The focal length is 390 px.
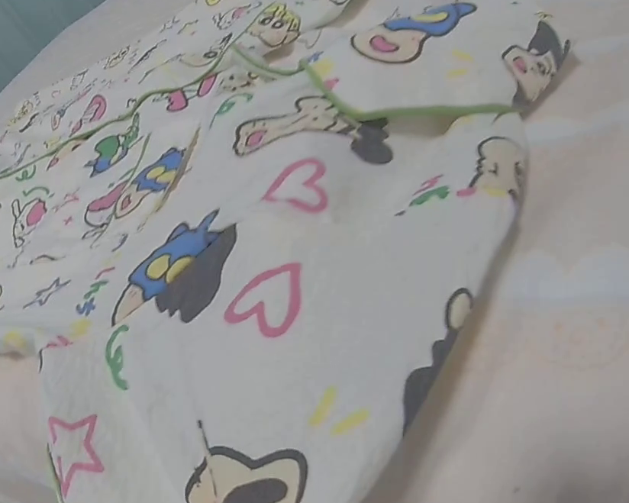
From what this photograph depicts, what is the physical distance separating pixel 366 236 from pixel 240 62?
0.596 ft

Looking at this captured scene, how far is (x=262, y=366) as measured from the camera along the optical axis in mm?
89

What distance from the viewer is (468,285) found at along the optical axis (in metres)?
0.099

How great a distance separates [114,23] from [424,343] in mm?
911

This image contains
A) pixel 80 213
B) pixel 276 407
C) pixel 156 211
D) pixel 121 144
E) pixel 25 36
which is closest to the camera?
pixel 276 407

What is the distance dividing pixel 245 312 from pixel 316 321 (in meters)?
0.019

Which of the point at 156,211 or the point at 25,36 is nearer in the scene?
the point at 156,211

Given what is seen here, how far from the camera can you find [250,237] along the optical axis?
111 mm

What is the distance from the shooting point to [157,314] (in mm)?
112

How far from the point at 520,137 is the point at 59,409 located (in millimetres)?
184

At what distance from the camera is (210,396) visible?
0.088 metres

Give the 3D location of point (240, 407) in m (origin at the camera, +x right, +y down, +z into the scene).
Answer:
(-0.016, 0.035, 0.084)

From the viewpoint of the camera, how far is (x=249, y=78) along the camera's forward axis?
0.226 metres

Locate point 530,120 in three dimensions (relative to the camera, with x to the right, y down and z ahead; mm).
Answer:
(85, -53, 152)

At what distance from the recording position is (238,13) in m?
0.329

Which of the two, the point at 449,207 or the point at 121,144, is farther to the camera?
the point at 121,144

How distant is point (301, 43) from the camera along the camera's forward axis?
25.1 cm

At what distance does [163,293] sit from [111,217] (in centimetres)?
9.8

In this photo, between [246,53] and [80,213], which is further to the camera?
[246,53]

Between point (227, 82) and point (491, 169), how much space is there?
164 mm

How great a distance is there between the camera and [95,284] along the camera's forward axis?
0.140 metres

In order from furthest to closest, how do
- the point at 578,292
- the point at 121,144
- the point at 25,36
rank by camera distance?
the point at 25,36
the point at 121,144
the point at 578,292

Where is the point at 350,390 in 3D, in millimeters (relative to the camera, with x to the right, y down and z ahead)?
(8, 29, 82)
